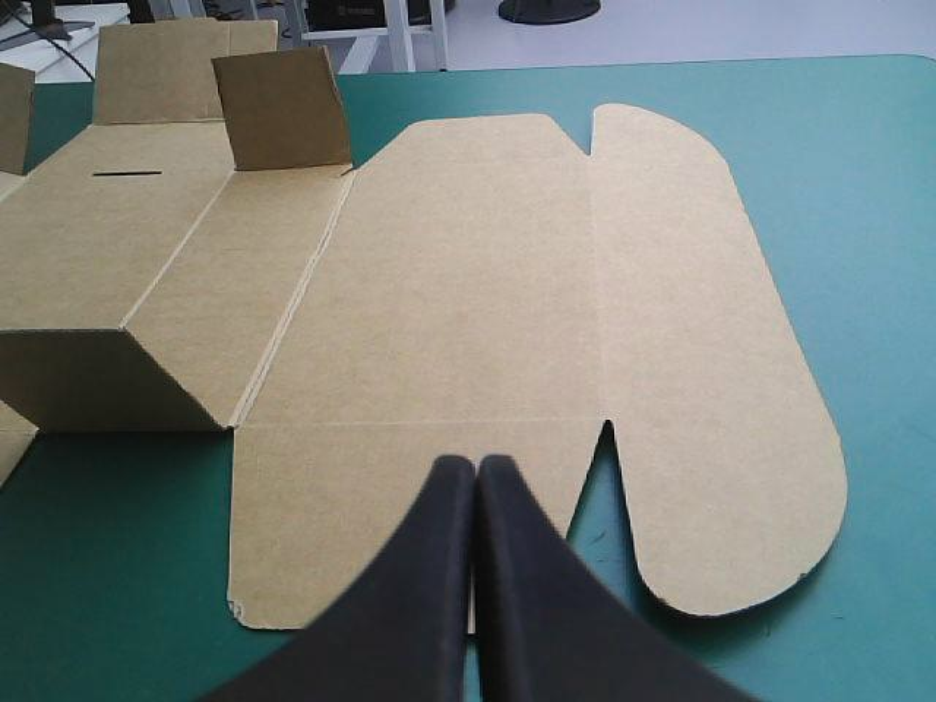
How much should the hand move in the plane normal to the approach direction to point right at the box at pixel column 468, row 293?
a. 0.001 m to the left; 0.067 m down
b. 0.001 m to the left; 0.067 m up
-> a
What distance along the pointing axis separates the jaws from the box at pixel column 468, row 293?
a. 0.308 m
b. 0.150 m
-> a
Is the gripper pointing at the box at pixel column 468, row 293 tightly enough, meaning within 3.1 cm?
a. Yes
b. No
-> b
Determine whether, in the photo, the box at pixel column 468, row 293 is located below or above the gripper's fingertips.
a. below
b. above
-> b
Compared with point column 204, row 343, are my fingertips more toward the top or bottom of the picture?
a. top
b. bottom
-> b
